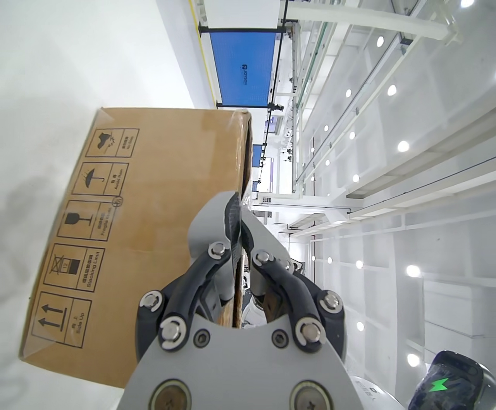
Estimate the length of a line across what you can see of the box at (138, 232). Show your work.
True size ~ 23.5 cm
Edges: (79, 377), (188, 110)
Size in pixels = sqrt((188 - 79)**2 + (377 - 110)**2) = 288 px
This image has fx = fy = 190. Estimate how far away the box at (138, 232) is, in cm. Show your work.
Distance = focal length * true size / size in pixels = 190 * 23.5 / 288 = 15.5 cm
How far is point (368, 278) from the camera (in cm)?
522.2
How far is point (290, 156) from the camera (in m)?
7.215
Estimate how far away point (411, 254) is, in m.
4.279
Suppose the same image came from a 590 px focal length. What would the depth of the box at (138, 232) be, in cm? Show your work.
Distance = focal length * true size / size in pixels = 590 * 23.5 / 288 = 48.1 cm
